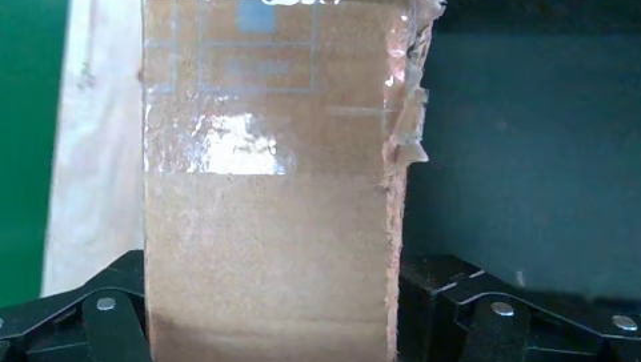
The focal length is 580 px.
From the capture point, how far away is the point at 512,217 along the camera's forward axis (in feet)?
1.02

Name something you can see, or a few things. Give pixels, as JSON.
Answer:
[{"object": "taped cardboard box", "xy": [275, 194]}]

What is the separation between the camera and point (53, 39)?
338 millimetres

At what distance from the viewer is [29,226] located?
34.6 cm

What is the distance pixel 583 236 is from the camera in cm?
30.6

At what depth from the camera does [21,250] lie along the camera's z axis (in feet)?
1.14

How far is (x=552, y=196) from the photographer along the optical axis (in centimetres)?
30.8

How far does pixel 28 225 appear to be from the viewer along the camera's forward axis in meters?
0.35
